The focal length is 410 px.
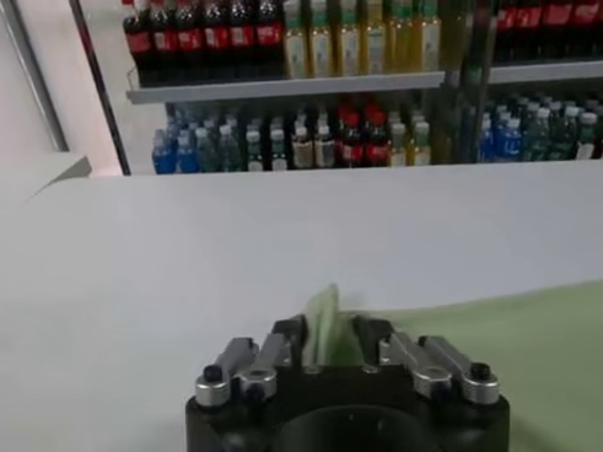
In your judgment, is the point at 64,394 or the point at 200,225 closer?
the point at 64,394

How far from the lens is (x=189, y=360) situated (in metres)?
0.19

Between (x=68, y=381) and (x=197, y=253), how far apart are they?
0.10 metres

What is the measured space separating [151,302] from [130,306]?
0.01 meters

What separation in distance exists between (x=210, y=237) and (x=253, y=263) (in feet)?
0.14

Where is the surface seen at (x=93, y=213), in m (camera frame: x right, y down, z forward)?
(-0.158, -0.010, 0.310)

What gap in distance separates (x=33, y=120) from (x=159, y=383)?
2149 mm

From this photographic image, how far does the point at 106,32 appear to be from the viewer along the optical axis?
3.596ft

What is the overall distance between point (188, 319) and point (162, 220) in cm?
10.5

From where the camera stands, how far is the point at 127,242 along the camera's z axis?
274mm

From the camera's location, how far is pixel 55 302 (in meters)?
0.23

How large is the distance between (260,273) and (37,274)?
0.14 metres

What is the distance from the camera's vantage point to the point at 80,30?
999mm

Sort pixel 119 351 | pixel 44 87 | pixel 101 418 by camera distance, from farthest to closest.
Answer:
pixel 44 87, pixel 119 351, pixel 101 418

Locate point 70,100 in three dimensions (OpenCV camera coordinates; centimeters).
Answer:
(-109.1, -59.4, 193.1)

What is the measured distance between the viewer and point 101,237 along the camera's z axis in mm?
282

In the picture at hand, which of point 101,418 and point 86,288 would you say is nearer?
point 101,418

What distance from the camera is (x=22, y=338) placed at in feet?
0.69

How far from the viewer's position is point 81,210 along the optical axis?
31.5 cm

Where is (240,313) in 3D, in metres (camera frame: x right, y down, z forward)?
(-0.032, 0.046, 0.214)

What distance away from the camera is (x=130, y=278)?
0.24m

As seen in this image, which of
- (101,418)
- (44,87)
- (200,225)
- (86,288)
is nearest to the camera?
(101,418)

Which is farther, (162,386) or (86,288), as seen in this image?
(86,288)
